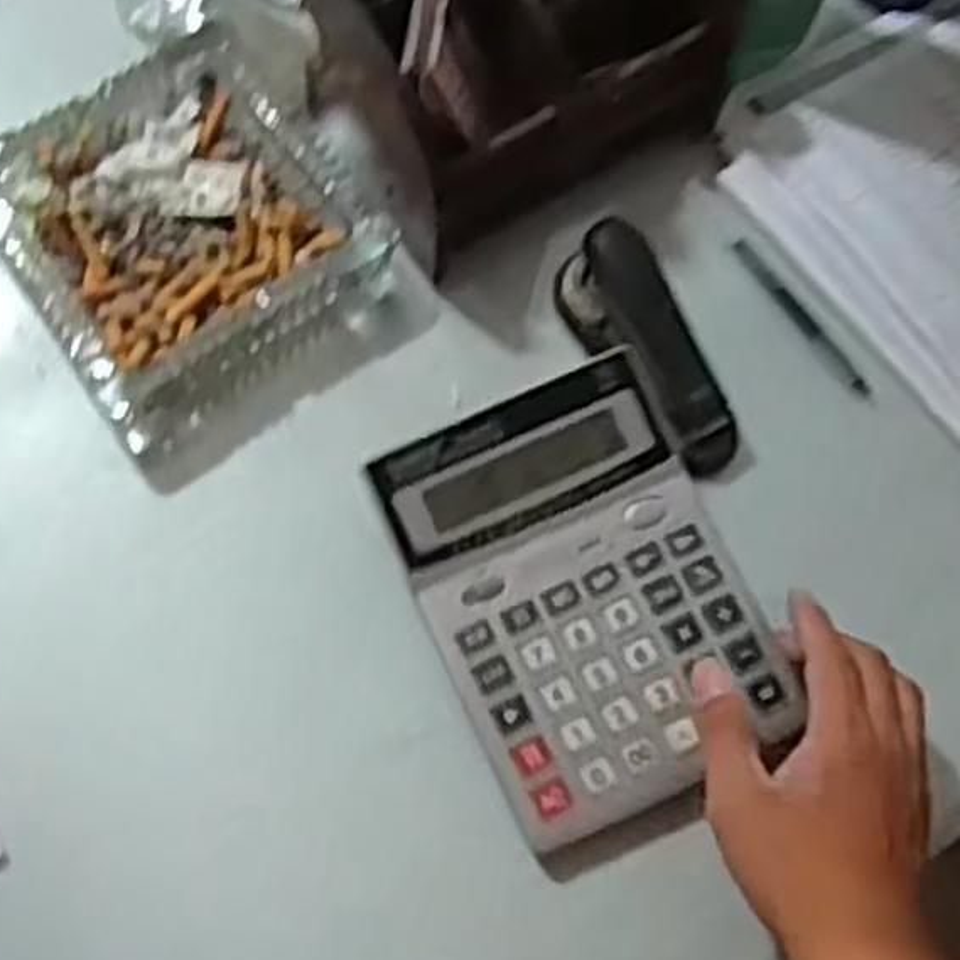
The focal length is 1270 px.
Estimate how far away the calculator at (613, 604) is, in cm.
60.5
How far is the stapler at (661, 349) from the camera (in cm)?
66.1
